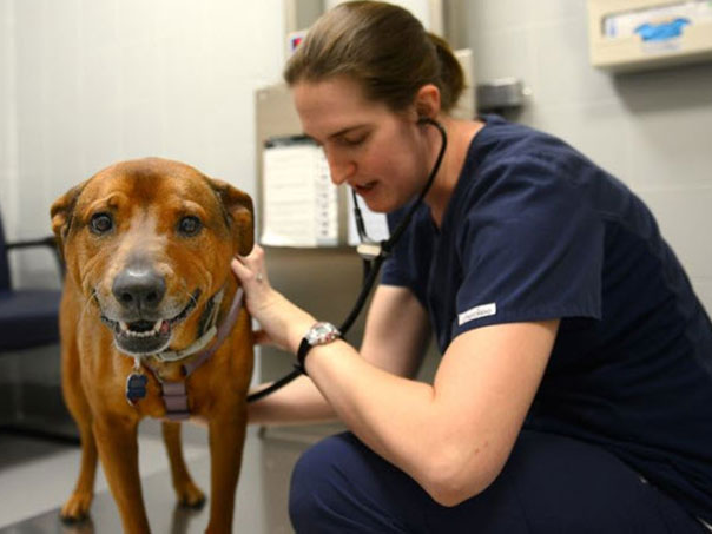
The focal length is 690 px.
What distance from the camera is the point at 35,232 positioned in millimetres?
2705

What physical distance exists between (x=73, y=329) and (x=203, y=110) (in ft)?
3.42

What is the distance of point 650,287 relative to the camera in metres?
1.00

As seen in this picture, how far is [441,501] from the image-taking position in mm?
895

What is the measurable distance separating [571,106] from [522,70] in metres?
0.18

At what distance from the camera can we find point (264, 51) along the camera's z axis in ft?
7.40

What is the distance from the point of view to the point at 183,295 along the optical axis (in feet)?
2.66

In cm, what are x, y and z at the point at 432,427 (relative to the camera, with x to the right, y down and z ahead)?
(10, 20, 86)

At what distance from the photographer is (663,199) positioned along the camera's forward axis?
5.82 feet

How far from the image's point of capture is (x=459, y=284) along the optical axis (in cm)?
110

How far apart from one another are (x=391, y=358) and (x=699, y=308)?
55 centimetres

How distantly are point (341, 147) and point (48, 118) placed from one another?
4.99ft

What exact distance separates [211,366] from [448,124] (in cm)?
53

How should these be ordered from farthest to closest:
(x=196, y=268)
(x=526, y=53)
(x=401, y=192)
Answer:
(x=526, y=53)
(x=401, y=192)
(x=196, y=268)

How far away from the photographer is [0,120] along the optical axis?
2759mm

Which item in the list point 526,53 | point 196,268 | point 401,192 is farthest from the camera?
point 526,53

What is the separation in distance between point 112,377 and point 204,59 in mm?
1444

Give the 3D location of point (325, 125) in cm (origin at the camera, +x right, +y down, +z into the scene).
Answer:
(-4, -21, 102)

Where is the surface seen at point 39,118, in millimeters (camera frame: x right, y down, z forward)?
(-1040, -488, 2265)

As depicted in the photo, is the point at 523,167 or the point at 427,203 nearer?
the point at 523,167

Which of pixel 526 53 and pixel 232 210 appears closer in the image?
pixel 232 210

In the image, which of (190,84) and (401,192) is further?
(190,84)

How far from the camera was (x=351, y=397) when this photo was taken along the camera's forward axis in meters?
0.94
